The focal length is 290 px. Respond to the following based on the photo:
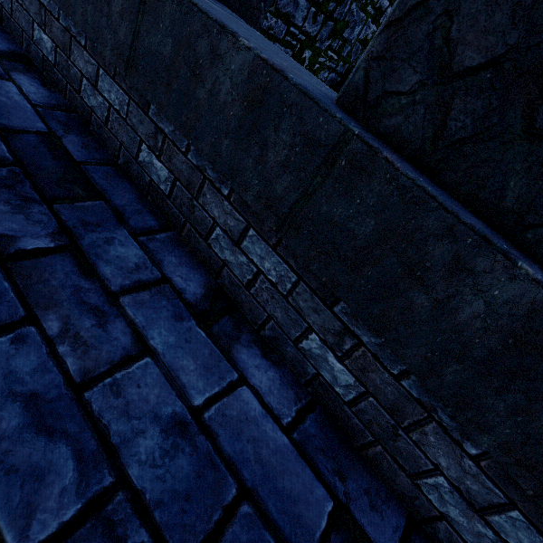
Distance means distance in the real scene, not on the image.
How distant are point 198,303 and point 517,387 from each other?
133cm

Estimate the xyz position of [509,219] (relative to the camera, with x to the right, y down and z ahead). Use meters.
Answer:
(0.87, -0.19, 1.07)

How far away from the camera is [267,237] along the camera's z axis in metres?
1.39

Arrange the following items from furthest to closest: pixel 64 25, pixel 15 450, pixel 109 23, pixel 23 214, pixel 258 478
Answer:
pixel 64 25 → pixel 109 23 → pixel 23 214 → pixel 258 478 → pixel 15 450

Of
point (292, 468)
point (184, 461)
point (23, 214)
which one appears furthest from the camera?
point (23, 214)

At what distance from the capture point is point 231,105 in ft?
4.29

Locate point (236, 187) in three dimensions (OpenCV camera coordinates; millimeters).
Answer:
(-172, -411, 1413)

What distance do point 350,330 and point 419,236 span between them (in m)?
0.49

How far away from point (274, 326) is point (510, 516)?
1141 millimetres

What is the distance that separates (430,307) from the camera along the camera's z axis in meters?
1.04

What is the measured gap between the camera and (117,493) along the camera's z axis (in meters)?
0.89

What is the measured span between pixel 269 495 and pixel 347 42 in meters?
8.40

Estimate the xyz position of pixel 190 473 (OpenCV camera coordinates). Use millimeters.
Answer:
(-277, 690, 997)

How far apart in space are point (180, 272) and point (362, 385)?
1078 mm

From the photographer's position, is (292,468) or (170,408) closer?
(170,408)

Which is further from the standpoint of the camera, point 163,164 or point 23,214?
point 163,164

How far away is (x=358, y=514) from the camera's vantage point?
121cm

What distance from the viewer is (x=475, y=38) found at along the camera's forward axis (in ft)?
3.26

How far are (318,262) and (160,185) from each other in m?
1.13

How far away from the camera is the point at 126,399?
1.04 meters

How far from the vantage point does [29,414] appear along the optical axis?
888mm

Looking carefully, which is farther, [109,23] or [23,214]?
[109,23]

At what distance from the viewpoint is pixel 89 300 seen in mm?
1240
